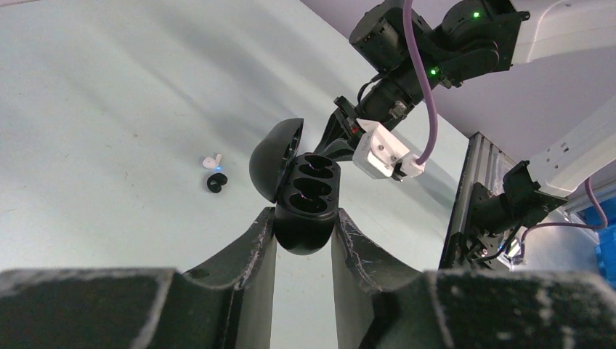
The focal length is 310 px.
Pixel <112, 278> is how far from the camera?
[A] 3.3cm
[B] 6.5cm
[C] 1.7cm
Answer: A
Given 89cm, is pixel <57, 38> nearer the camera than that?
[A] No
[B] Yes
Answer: B
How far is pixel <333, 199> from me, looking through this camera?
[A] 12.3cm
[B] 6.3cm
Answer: A
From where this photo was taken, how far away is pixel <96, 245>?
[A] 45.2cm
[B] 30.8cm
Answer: B
